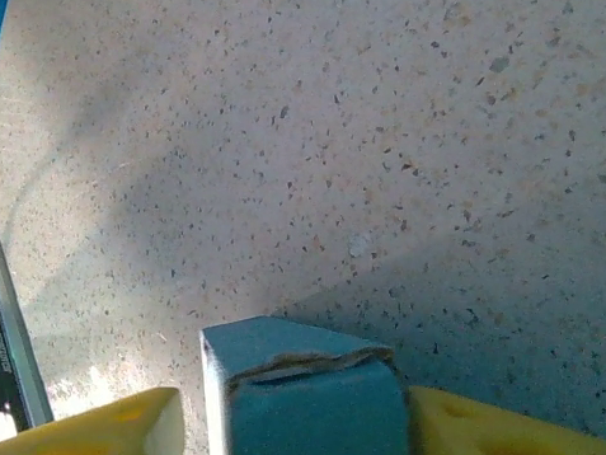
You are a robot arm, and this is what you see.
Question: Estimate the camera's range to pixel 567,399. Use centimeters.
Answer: 12.8 centimeters

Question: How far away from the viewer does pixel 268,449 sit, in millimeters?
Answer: 80 millimeters

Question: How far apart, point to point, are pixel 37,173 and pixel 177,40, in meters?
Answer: 0.210 meters

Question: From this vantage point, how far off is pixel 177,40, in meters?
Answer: 0.254 meters

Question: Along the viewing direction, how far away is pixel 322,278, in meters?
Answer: 0.184 meters

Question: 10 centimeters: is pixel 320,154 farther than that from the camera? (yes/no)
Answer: yes

